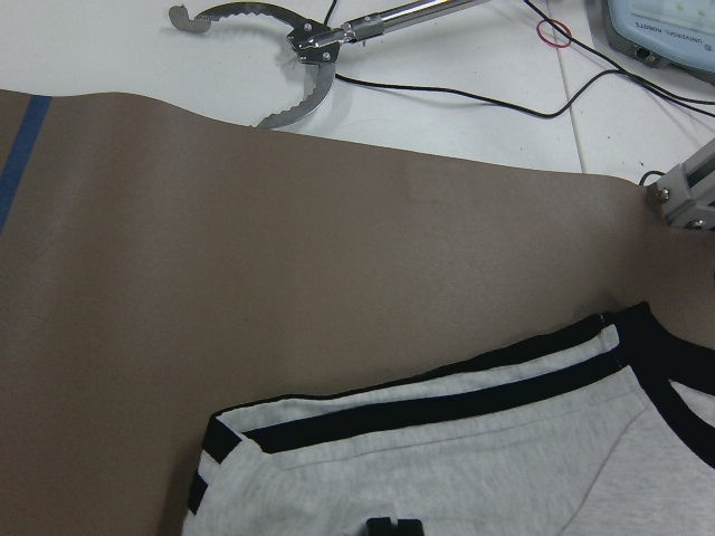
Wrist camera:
[request] distance camera the surface at (114, 70)
[reply] 42.4 centimeters
[request] Does the surface at (260, 335) lie beyond 31 centimeters of the camera? Reply YES or NO.
[reply] NO
[request] So how much further back is the surface at (460, 374) than the surface at (230, 472), then?
[reply] 5.7 centimeters
[request] How far is the surface at (697, 77) from me, looking through this camera?
[reply] 57.5 centimeters
